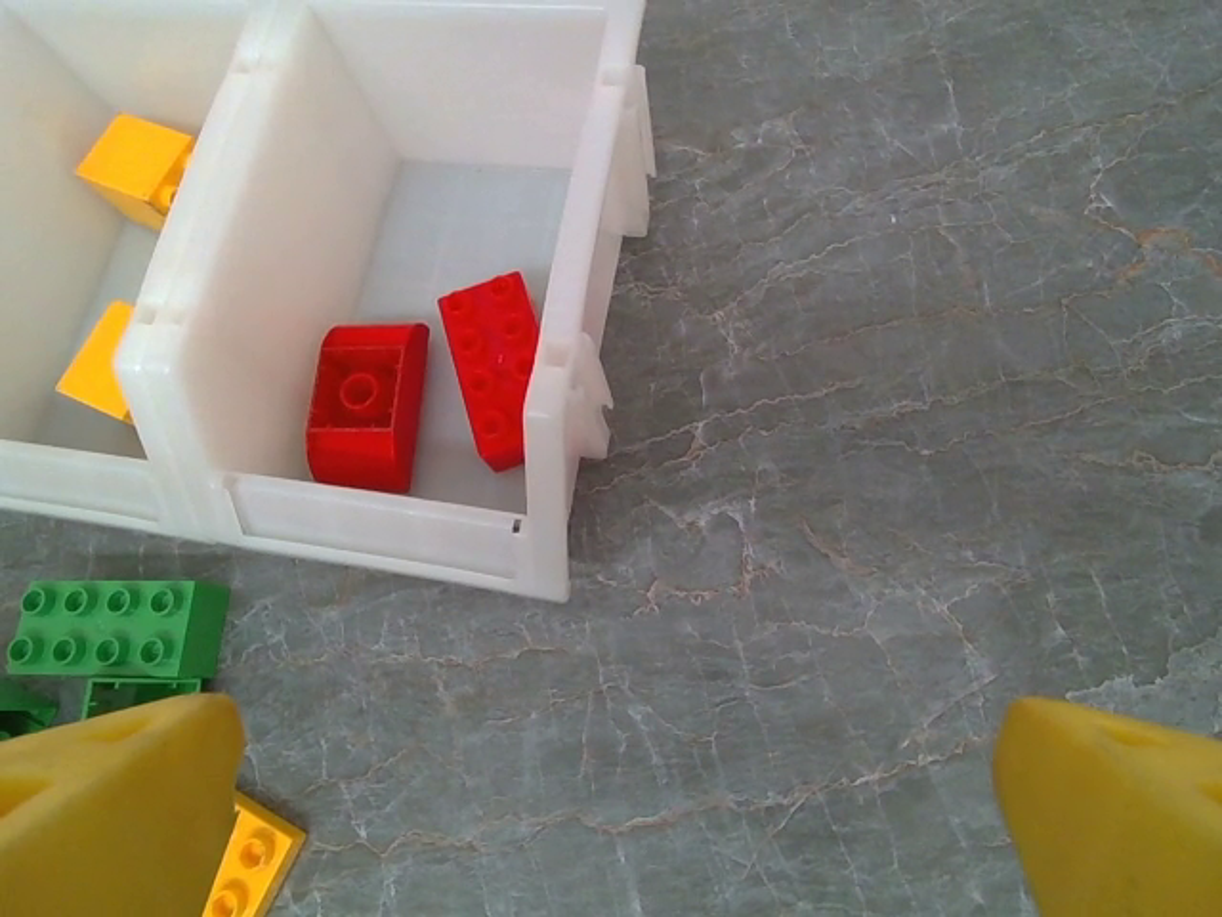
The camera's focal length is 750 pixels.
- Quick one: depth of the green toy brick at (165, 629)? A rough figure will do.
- It's 244 mm away.
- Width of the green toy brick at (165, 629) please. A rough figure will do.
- Approximately 30 mm.
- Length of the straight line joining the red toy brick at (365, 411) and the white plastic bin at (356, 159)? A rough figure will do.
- I'd say 98 mm.
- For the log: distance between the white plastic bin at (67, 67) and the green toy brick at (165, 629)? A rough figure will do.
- About 219 mm apart.
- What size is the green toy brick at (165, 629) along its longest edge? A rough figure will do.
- 67 mm end to end.
